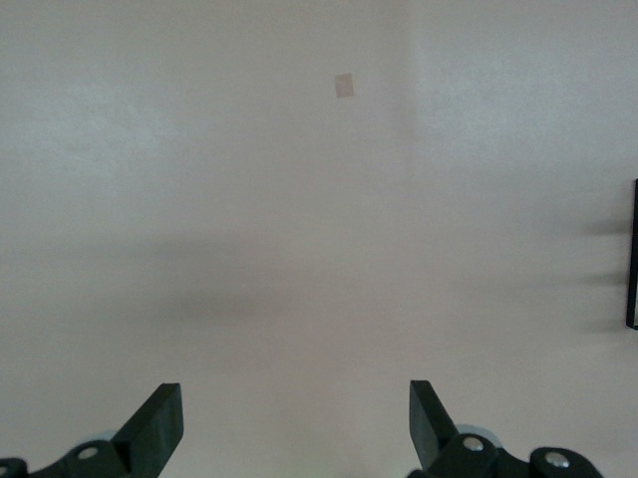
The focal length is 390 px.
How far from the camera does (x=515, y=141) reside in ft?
1.75

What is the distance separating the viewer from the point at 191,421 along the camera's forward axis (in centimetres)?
62.4

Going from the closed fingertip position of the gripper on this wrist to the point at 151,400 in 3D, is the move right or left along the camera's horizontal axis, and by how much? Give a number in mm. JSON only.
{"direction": "left", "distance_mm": 49}

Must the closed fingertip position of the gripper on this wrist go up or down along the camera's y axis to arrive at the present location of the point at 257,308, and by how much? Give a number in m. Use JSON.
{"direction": "down", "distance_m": 0.036}

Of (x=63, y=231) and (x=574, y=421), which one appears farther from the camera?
(x=574, y=421)

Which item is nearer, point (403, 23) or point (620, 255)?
point (403, 23)

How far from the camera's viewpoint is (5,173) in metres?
0.55

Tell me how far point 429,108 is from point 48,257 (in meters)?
0.60

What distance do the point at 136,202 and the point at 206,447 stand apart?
0.41m

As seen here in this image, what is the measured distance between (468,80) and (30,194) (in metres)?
0.64

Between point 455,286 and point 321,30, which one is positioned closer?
point 321,30

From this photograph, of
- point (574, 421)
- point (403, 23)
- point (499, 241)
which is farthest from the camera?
point (574, 421)

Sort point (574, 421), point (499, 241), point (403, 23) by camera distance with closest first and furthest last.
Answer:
point (403, 23) < point (499, 241) < point (574, 421)

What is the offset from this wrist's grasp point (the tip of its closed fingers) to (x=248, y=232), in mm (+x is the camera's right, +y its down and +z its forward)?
(-97, -78, 401)

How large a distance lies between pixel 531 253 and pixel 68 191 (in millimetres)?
683

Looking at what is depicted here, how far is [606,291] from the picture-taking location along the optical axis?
1.880 feet

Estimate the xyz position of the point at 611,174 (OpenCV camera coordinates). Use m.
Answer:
(0.409, -0.097, 0.541)

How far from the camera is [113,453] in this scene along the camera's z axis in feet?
0.34

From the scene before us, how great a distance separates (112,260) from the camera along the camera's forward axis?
0.58 meters

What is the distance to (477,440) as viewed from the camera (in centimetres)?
10.4

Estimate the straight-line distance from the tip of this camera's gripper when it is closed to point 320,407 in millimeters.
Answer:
494

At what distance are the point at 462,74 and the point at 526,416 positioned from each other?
1.753ft

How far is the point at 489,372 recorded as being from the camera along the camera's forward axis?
60.0 centimetres

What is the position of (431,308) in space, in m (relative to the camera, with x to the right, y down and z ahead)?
(0.165, 0.098, 0.583)

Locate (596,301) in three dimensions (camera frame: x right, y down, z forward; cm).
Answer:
(41.3, 8.7, 57.6)

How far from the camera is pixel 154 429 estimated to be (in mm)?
125

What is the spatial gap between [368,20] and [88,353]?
2.113 feet
